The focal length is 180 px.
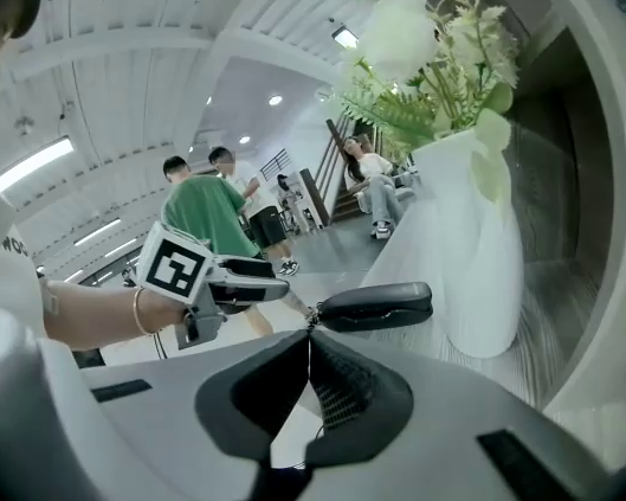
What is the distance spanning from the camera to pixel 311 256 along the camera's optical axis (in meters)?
2.335

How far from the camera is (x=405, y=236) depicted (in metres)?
0.556

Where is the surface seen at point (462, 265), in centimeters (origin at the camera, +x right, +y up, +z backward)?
(13.5, -1.5, -13.5)

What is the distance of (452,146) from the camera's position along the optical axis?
0.316 feet

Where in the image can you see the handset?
(373, 306)

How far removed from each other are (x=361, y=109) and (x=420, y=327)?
0.288 m

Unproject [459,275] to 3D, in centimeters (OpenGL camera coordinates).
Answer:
(13.7, -2.4, -13.9)

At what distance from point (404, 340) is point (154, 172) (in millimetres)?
3880

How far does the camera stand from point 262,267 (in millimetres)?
277

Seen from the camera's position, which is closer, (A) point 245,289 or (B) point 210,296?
(B) point 210,296

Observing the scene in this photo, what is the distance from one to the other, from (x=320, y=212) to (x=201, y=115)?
8.708 ft

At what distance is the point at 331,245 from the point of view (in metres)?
2.362

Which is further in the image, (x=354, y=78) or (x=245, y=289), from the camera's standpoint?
(x=245, y=289)

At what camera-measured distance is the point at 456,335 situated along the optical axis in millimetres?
168

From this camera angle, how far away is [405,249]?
0.480m

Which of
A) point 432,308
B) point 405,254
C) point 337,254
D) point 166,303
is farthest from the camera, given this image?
point 337,254

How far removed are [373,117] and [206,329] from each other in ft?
0.952

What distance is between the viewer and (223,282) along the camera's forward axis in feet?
0.670
